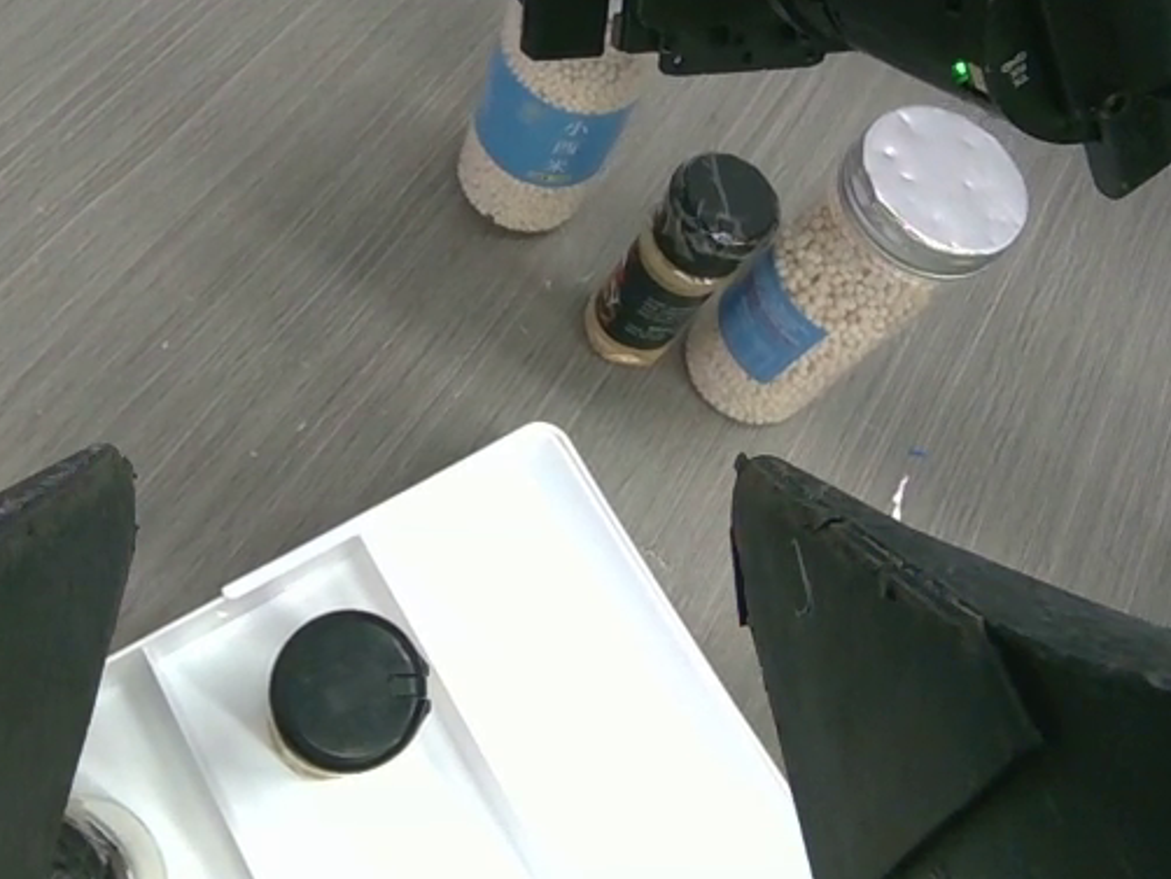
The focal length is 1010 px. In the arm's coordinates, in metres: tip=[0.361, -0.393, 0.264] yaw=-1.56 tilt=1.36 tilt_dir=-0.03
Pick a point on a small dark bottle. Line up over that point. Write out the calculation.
Small dark bottle: at (348, 679)
Where the gripper would land: (357, 649)
Gap right in the picture: about -0.001 m
Gap up in the picture: about -0.008 m
Picture right, in the arm's axes = (cos(yaw), sin(yaw)) = (cos(-1.56), sin(-1.56)) = (0.011, -1.000)
Picture up, in the arm's axes = (-sin(yaw), cos(yaw)) = (1.000, 0.011)
Move = gap right * picture right + gap up * picture up = -0.001 * (0.011, -1.000) + (-0.008) * (1.000, 0.011) = (-0.008, 0.001) m
Target = tip + move = (0.361, -0.393) + (-0.008, 0.001) = (0.353, -0.392) m
Distance to move = sqrt((-0.008)^2 + 0.001^2) = 0.008 m
Lined up before the move (within 0.02 m)? 0.008 < 0.02, so yes
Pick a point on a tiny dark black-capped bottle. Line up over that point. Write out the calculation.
Tiny dark black-capped bottle: at (712, 227)
Where the gripper would land: (357, 649)
Gap right in the picture: about 0.116 m
Gap up in the picture: about 0.144 m
Picture right, in the arm's axes = (cos(yaw), sin(yaw)) = (cos(-1.56), sin(-1.56)) = (0.011, -1.000)
Picture up, in the arm's axes = (-sin(yaw), cos(yaw)) = (1.000, 0.011)
Move = gap right * picture right + gap up * picture up = 0.116 * (0.011, -1.000) + 0.144 * (1.000, 0.011) = (0.145, -0.114) m
Target = tip + move = (0.361, -0.393) + (0.145, -0.114) = (0.506, -0.507) m
Distance to move = sqrt(0.145^2 + (-0.114)^2) = 0.184 m
Lined up before the move (within 0.02 m)? 0.184 >= 0.02, so no
